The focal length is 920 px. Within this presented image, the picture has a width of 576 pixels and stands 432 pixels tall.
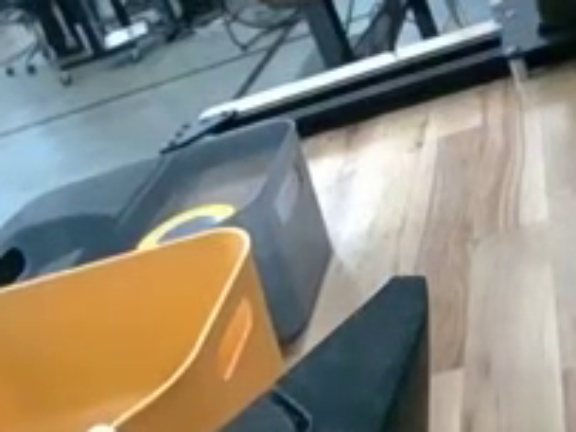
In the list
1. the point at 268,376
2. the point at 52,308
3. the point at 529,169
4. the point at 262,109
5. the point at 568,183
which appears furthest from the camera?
the point at 262,109

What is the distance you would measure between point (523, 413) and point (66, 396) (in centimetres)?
25.8

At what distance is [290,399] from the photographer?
0.249 ft

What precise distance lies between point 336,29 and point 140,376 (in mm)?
1409

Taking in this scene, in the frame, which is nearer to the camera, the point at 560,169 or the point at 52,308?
the point at 52,308

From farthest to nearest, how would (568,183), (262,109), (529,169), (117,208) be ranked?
(262,109)
(117,208)
(529,169)
(568,183)

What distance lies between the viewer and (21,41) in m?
5.412

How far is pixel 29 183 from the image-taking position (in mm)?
4010

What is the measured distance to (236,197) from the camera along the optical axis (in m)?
0.599

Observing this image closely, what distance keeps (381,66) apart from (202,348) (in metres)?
0.520

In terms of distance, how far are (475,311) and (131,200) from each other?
27.9 cm

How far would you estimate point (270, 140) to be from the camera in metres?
0.579

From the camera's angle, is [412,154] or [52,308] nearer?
[52,308]

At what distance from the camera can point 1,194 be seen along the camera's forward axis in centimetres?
405.2

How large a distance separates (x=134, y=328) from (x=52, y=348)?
0.050m

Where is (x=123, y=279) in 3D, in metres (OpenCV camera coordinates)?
(-0.079, 0.031, 0.479)

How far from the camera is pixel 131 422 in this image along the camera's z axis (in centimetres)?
33.3

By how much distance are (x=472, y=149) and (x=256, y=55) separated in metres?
3.875

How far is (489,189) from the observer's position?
1.863ft

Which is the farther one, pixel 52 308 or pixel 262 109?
pixel 262 109

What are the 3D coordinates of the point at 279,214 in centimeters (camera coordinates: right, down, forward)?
(-0.2, -0.1, 50.9)

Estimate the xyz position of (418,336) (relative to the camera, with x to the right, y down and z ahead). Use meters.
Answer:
(0.013, 0.012, 0.089)

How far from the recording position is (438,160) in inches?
25.41
